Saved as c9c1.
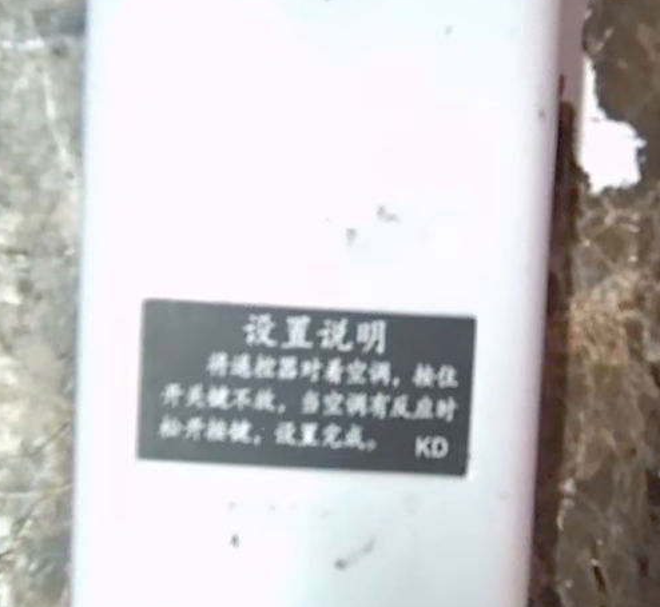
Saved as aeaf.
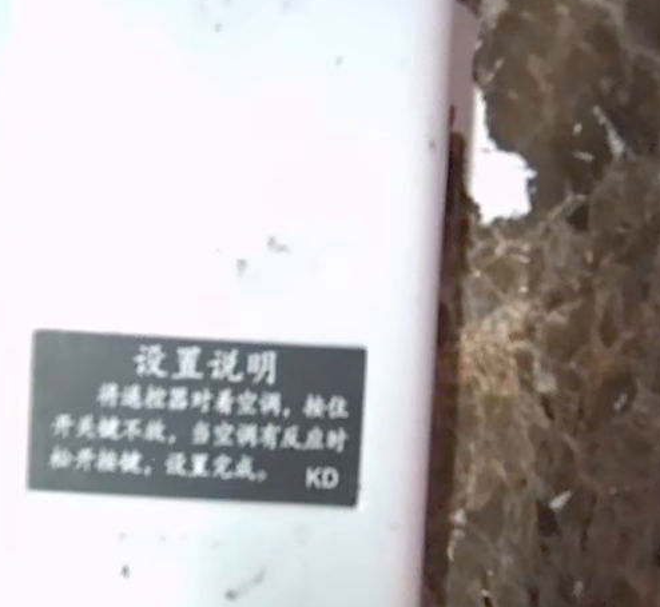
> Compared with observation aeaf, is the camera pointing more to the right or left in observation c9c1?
Left.
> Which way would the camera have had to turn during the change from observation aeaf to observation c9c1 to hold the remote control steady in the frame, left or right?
Right.
